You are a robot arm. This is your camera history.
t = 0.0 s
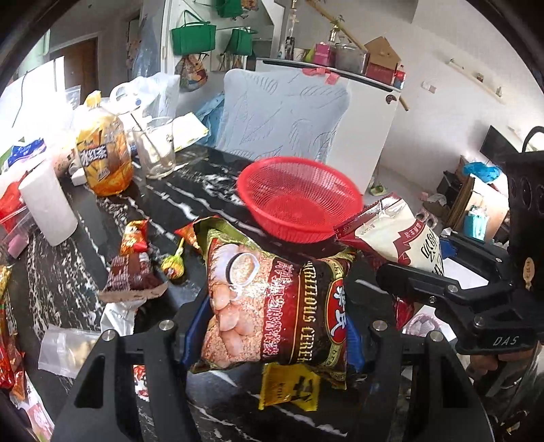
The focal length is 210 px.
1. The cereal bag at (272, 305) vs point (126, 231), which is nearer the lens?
Of point (126, 231) and the cereal bag at (272, 305), the one nearer the lens is the cereal bag at (272, 305).
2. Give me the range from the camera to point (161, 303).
The z-distance from the camera to point (161, 303) is 20.0 cm.
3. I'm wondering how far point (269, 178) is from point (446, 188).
The Euclidean distance from point (446, 188) to point (269, 178) measures 258.6 cm.
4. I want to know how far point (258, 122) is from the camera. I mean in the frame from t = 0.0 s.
The distance from the camera to point (258, 122) is 62.7 cm.
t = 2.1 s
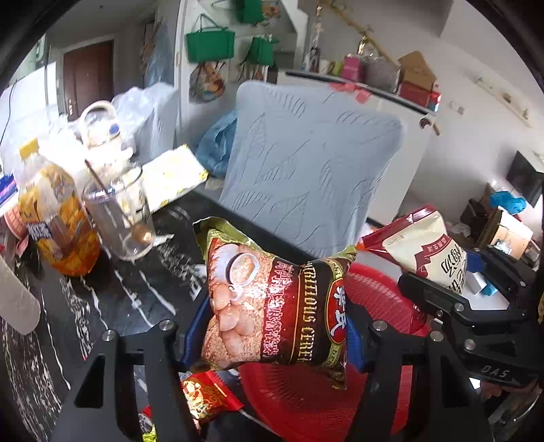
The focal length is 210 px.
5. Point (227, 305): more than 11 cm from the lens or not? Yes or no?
no
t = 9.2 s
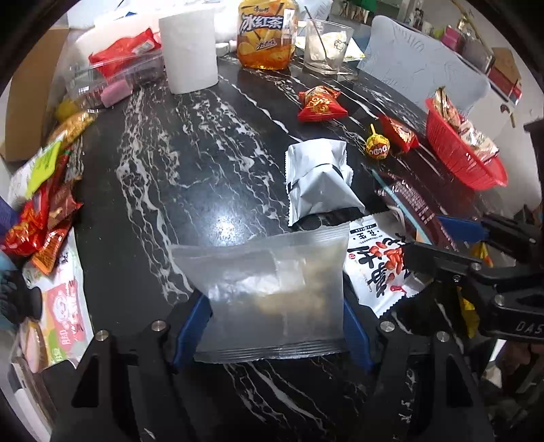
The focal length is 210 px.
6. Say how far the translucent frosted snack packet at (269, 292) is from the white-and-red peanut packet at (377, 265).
distance from the translucent frosted snack packet at (269, 292) to the white-and-red peanut packet at (377, 265) is roughly 6.5 cm
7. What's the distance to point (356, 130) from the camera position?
From the lens, point (356, 130) is about 21.3 cm away.
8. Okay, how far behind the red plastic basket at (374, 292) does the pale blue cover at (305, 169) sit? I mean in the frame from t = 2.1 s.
The pale blue cover at (305, 169) is farther from the camera than the red plastic basket at (374, 292) by 28.8 cm.
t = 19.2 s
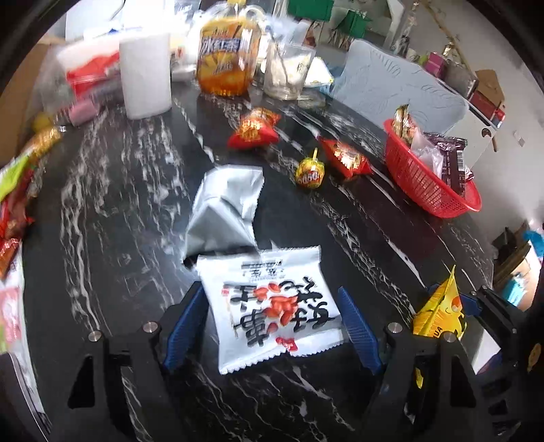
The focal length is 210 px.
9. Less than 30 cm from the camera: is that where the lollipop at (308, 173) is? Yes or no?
yes
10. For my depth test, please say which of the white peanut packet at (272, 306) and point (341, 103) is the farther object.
In terms of distance to the camera, between the white peanut packet at (272, 306) and point (341, 103) the larger belongs to point (341, 103).
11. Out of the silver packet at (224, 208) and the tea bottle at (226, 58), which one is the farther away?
Of the silver packet at (224, 208) and the tea bottle at (226, 58), the camera is farther from the tea bottle.
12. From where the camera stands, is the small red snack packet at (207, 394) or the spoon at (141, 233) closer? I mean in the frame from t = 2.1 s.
Weighing the small red snack packet at (207, 394) against the spoon at (141, 233) for camera distance, the nearer is the small red snack packet.
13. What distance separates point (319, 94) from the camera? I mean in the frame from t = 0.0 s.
From the lens, point (319, 94) is about 53.6 cm away.
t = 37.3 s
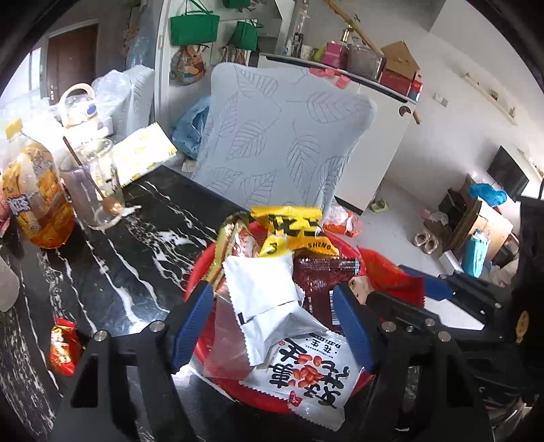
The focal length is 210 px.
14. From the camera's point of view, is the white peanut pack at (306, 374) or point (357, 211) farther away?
Between the white peanut pack at (306, 374) and point (357, 211), the one that lies farther from the camera is point (357, 211).
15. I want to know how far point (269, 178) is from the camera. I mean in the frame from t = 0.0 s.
Point (269, 178) is at a depth of 34.5 cm.
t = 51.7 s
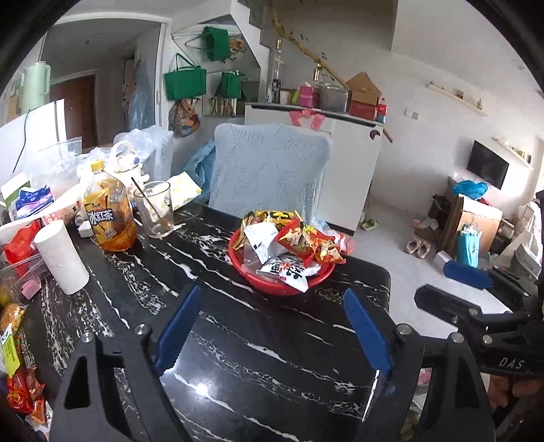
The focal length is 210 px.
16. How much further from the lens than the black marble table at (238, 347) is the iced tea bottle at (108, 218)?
The offset in depth of the iced tea bottle at (108, 218) relative to the black marble table at (238, 347) is 7.0 cm.
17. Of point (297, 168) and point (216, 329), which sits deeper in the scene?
Between point (216, 329) and point (297, 168), the one that lies farther from the camera is point (297, 168).
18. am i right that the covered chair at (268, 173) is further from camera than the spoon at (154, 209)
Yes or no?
yes
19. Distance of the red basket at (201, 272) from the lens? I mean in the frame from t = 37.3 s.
The red basket at (201, 272) sits 15.9 cm from the camera.
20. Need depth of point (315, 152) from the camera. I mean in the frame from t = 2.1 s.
The camera sees point (315, 152) at a depth of 46.4 cm.
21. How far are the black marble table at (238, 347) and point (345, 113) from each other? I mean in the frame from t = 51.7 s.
The vector from the black marble table at (238, 347) to point (345, 113) has a length of 158.0 cm.
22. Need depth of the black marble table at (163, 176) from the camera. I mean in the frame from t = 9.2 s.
From where the picture was taken, the black marble table at (163, 176) is about 16.0 cm away.
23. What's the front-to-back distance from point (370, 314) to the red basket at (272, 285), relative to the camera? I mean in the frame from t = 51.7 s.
The red basket at (272, 285) is farther from the camera than point (370, 314) by 19.0 cm.
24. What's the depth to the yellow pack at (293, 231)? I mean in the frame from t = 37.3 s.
The yellow pack at (293, 231) sits 16.7 cm from the camera.
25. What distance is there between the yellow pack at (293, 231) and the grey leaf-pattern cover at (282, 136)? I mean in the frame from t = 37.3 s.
Taking depth into account, the yellow pack at (293, 231) and the grey leaf-pattern cover at (282, 136) are 37.9 cm apart.
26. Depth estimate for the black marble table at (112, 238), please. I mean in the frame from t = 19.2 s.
From the lens, the black marble table at (112, 238) is about 12.7 cm away.
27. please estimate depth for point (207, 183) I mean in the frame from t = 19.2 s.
Relative to the camera, point (207, 183) sits at a depth of 13.4 cm.
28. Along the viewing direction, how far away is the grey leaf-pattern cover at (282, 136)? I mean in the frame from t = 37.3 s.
Looking through the camera, the grey leaf-pattern cover at (282, 136) is about 47.1 cm away.
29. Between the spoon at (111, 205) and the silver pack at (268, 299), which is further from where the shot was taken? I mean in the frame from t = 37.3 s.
Between the silver pack at (268, 299) and the spoon at (111, 205), the greater distance from the camera belongs to the spoon.
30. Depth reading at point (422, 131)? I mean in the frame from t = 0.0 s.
Relative to the camera, point (422, 131) sits at a depth of 180.9 cm.
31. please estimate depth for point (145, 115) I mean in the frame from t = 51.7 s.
Point (145, 115) appears at a camera distance of 160.5 cm.
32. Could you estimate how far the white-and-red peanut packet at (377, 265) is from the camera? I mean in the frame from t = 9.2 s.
The range from the camera to the white-and-red peanut packet at (377, 265) is 11.1 cm.
